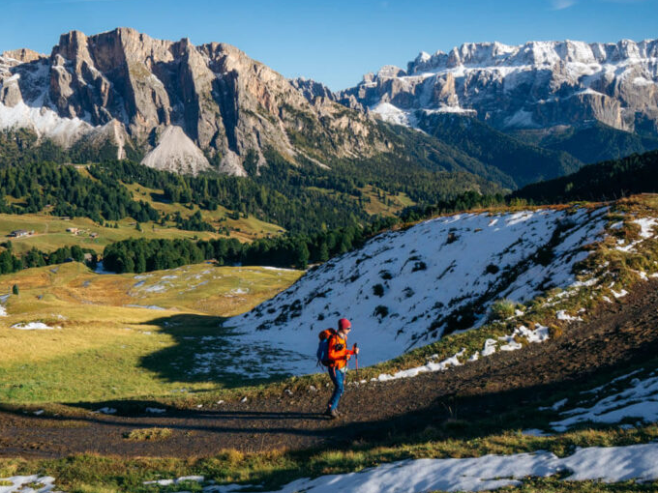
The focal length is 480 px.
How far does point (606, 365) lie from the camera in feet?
64.9

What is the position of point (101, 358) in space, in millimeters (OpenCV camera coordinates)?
(-19209, 9449, 39136)

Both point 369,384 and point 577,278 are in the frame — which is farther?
point 577,278

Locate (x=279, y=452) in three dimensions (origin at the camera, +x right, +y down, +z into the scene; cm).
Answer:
(-168, 685, 1568)

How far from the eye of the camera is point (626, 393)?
15.4 meters

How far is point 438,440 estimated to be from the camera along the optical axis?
14494 mm

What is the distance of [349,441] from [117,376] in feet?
81.2

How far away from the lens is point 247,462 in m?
15.1

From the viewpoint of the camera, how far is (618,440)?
448 inches

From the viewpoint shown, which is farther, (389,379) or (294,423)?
(389,379)

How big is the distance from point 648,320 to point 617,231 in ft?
37.8

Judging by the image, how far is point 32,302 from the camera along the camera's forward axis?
69.9 m

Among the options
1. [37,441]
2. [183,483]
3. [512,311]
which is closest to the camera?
[183,483]

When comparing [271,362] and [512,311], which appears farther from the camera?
[271,362]

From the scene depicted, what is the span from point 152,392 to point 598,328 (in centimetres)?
2571

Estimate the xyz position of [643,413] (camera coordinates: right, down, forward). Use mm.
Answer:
(8314, 4453, 13192)

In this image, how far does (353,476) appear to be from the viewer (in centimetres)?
1188

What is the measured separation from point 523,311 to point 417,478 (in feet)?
58.7

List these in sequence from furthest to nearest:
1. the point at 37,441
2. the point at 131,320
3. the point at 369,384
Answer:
the point at 131,320, the point at 369,384, the point at 37,441

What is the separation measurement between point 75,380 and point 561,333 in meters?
30.9

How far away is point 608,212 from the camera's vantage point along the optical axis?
36.2 m

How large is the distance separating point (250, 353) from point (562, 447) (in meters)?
34.8

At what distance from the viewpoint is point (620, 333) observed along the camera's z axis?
22513 mm
